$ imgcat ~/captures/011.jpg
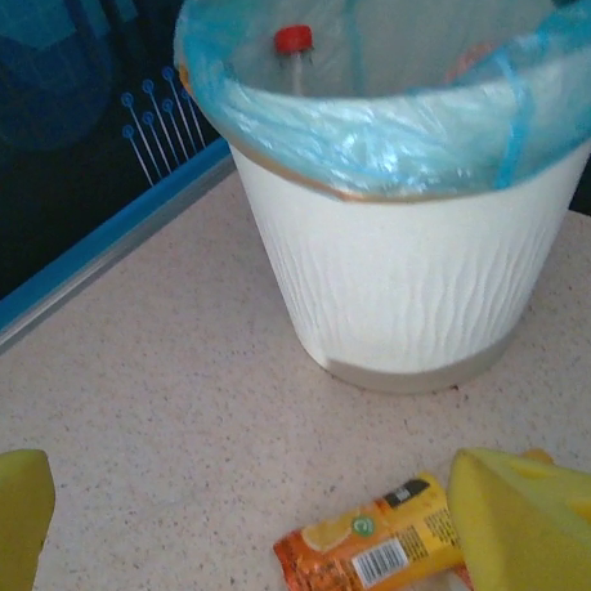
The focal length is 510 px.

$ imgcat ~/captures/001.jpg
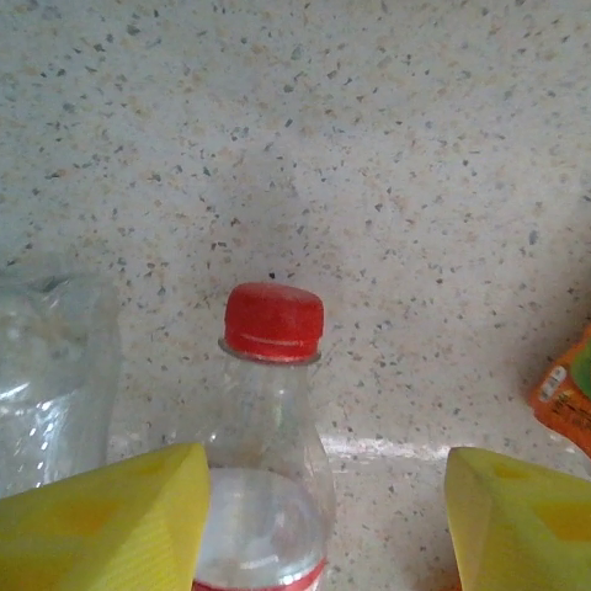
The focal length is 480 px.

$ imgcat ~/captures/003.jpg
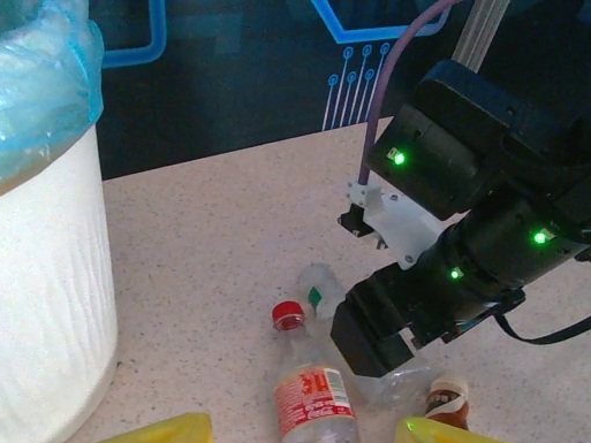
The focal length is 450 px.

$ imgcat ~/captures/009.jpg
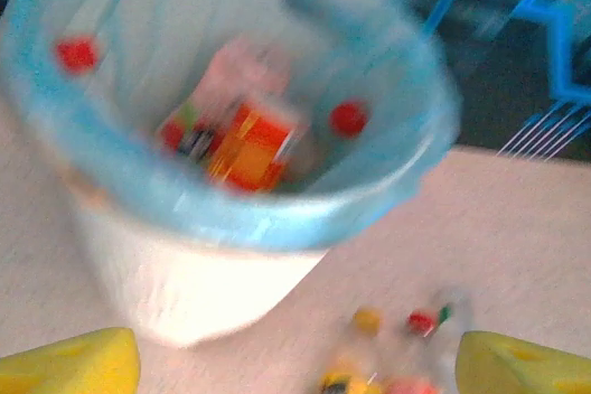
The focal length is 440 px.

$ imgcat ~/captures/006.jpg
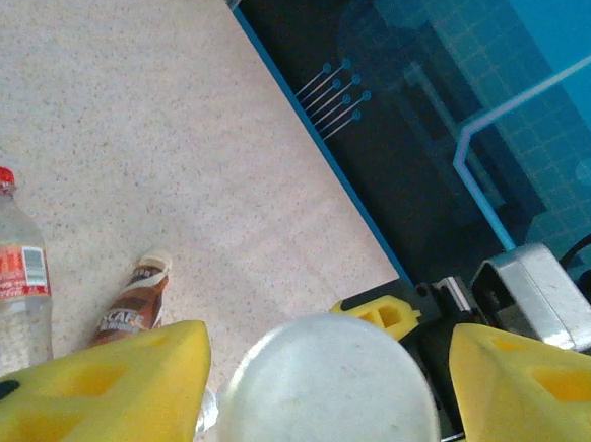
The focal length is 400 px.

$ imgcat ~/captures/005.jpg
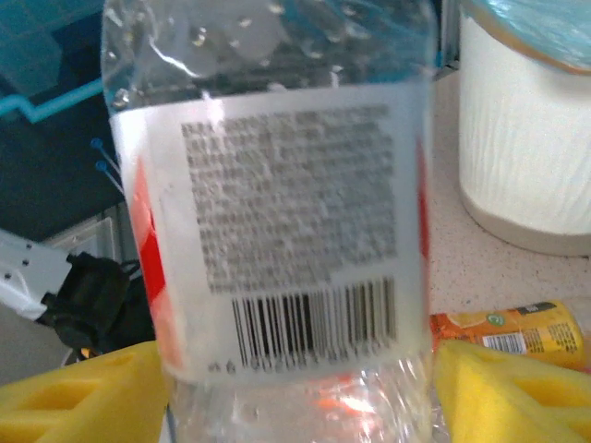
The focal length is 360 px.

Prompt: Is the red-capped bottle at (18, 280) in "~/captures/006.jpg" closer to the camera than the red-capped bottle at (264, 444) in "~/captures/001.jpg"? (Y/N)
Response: N

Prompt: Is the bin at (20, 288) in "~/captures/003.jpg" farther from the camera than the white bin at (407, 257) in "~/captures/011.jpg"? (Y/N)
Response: N

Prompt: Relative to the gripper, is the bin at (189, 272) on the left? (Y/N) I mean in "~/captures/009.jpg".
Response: Y

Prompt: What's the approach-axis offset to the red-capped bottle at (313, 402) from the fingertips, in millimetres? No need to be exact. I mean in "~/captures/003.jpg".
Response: 195 mm

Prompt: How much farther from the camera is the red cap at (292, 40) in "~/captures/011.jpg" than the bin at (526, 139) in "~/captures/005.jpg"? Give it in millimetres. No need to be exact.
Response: 77 mm

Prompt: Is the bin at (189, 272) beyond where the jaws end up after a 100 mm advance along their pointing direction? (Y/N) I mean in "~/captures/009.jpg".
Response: Y

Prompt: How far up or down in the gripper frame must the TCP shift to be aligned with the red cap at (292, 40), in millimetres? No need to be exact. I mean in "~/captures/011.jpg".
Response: up: 72 mm

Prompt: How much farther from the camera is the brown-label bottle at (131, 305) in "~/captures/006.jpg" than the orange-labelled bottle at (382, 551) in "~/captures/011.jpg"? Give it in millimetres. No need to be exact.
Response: 51 mm

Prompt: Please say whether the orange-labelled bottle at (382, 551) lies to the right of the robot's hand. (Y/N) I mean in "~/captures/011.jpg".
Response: Y

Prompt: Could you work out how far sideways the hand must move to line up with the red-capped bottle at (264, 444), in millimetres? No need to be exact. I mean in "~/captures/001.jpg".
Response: left: 25 mm

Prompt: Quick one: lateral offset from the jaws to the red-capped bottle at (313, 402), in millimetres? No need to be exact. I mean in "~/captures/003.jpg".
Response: right: 9 mm

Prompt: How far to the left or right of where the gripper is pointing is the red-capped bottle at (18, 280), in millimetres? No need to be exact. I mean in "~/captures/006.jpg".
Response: left: 247 mm

